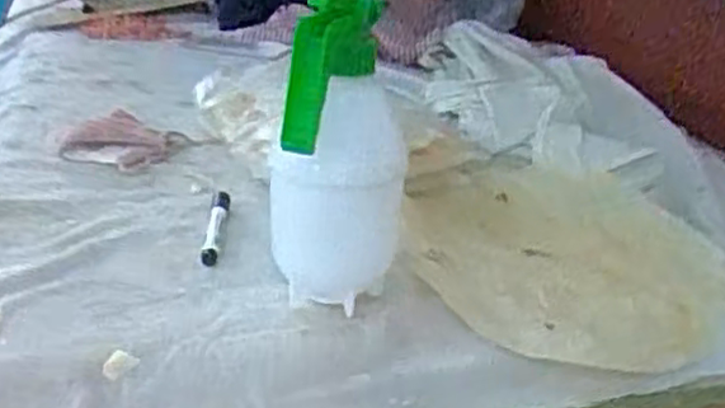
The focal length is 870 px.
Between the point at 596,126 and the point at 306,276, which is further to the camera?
the point at 596,126

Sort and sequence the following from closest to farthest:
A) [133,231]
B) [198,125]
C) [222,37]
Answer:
[133,231], [198,125], [222,37]

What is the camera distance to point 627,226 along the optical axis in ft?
2.859

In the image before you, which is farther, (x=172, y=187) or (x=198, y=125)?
(x=198, y=125)

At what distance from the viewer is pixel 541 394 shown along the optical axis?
0.649 meters

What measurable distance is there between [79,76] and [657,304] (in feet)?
2.989

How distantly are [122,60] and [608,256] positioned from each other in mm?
842

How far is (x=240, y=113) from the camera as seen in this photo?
989mm

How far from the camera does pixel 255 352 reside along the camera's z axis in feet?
2.177

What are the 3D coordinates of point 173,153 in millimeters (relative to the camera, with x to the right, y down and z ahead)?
(-217, -58, 997)

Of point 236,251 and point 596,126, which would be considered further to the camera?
point 596,126

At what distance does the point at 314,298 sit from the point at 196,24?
0.876 metres

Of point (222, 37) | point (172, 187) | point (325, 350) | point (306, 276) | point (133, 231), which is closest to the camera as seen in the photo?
point (325, 350)

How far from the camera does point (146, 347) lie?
25.64 inches

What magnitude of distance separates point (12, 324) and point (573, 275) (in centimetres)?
47.7

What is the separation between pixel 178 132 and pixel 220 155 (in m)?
0.078

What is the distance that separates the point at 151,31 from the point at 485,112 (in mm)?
697

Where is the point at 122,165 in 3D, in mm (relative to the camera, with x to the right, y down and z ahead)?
(-265, -42, 960)

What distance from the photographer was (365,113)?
2.169 feet

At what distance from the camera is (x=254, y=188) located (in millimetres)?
908

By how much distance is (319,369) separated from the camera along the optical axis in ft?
2.156

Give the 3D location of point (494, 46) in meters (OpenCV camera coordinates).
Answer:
(0.215, -0.257, 1.410)

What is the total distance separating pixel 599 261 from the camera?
80.7 cm
